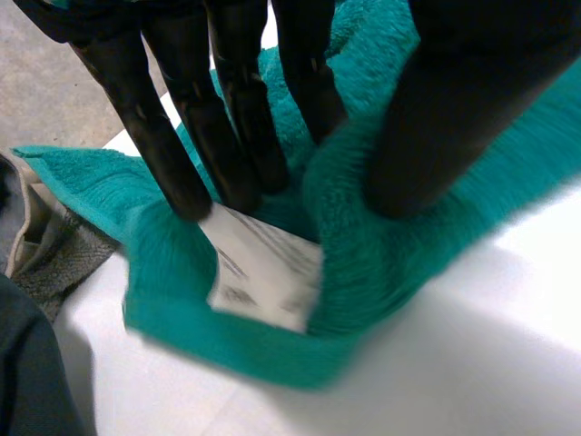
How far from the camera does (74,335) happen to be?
0.653 ft

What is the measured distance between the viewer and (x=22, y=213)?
19.3 centimetres

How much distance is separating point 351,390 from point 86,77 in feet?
1.95

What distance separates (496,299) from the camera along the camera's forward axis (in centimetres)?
11.4

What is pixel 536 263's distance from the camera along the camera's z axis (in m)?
0.12

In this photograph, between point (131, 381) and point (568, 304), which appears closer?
point (568, 304)

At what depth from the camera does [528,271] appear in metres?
0.12

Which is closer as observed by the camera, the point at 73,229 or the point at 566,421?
the point at 566,421

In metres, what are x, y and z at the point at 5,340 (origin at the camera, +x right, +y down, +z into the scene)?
(-0.114, 0.047, 0.141)

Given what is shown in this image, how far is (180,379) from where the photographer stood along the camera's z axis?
14.5 cm

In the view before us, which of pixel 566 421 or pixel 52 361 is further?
pixel 52 361

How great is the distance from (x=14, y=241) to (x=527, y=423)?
0.23m

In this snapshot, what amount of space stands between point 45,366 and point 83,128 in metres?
0.50

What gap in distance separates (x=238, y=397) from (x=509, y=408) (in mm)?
86

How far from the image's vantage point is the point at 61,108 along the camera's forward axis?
52.0 centimetres

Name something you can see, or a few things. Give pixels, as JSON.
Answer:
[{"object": "white printed care label", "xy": [264, 268]}, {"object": "cloth", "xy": [363, 264]}]

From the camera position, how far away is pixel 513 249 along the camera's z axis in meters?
0.12

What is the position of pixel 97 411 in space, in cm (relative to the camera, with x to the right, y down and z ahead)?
(-8.4, 8.3, 15.3)
